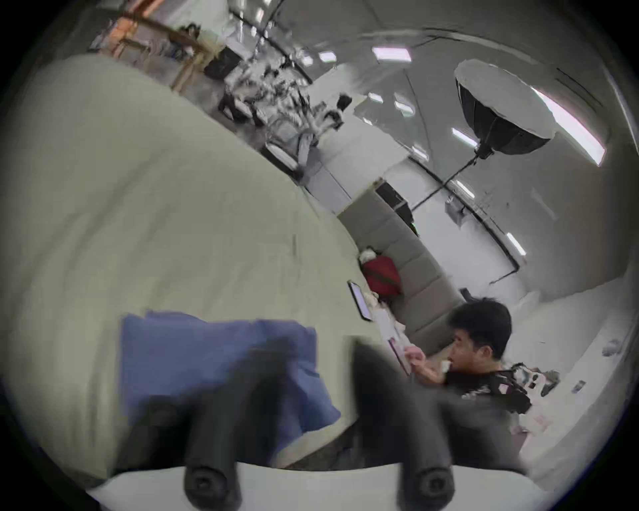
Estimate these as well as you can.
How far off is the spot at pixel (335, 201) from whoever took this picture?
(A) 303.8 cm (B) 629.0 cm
A
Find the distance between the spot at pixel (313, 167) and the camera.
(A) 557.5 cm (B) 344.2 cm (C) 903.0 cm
B
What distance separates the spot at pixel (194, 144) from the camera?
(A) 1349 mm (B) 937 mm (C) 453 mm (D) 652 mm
C
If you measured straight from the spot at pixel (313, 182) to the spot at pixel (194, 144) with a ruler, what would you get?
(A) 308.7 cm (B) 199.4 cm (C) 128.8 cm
A
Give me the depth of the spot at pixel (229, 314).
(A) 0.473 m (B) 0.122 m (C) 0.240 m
C
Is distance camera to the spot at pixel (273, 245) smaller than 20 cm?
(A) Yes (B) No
B
